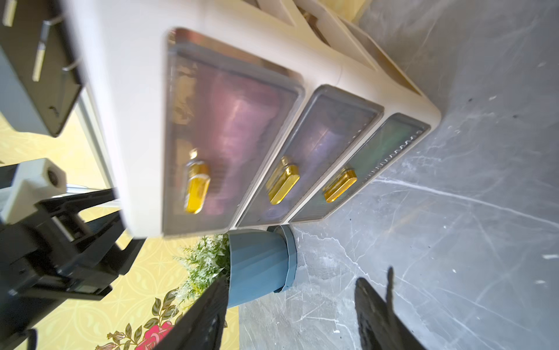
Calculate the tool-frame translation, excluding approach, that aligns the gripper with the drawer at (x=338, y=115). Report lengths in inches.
Move the gripper 1.4 in to the right and 2.4 in up.
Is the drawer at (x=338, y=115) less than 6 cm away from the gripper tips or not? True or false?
false
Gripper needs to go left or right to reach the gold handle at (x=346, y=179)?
Right, that's it.
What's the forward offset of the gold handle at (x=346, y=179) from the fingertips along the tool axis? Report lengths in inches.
4.7 in or so.
